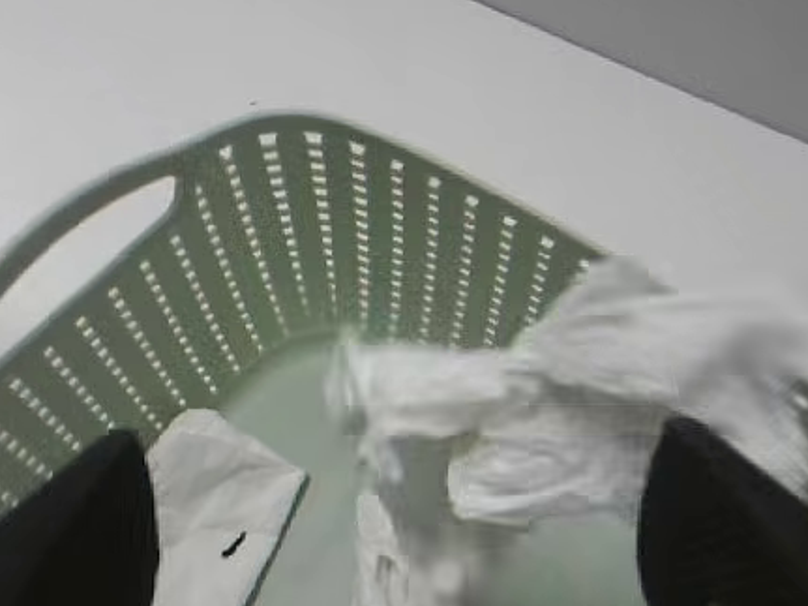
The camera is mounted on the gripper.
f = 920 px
The basket located at (306, 227) is located 145 millimeters from the end effector's fingertips.
